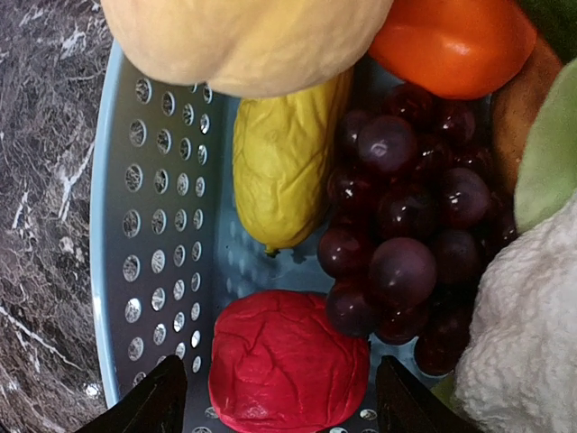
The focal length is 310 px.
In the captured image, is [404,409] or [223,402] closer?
[404,409]

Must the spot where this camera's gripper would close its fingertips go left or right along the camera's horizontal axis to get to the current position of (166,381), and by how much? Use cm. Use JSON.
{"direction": "left", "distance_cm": 3.4}

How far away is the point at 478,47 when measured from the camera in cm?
7.0

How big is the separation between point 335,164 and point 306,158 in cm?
1.3

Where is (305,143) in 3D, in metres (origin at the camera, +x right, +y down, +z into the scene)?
(0.009, -0.026, 0.106)

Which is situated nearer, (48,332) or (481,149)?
(481,149)

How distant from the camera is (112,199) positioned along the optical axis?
0.085 meters

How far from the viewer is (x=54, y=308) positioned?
0.188 m

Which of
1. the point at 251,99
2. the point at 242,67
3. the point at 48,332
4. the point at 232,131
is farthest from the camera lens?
the point at 48,332

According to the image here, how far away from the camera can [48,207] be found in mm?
185

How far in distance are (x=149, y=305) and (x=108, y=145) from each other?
0.058 metres

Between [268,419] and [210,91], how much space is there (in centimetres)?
13.7

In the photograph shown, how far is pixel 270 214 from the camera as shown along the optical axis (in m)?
0.112

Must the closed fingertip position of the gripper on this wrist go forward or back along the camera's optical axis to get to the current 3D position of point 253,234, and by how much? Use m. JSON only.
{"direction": "forward", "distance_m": 0.027}

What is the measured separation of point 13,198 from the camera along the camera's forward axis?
19.4 cm

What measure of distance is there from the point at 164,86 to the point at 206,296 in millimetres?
100

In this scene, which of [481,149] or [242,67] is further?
[481,149]

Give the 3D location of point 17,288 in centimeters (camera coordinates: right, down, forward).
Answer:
(-22.9, 6.2, 19.7)

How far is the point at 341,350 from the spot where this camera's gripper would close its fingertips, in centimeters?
2.1

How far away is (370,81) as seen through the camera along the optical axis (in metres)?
0.134

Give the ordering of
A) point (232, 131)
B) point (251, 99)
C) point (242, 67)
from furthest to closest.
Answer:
point (232, 131)
point (251, 99)
point (242, 67)

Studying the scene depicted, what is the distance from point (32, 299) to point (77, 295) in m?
0.066

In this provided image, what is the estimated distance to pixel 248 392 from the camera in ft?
0.289

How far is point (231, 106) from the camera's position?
15.3 centimetres

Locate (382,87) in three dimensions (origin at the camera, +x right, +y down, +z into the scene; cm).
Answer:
(4.9, -6.1, 13.3)

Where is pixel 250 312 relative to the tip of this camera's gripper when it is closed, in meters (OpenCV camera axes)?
(-0.010, -0.020, 0.007)

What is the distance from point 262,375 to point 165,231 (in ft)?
0.209
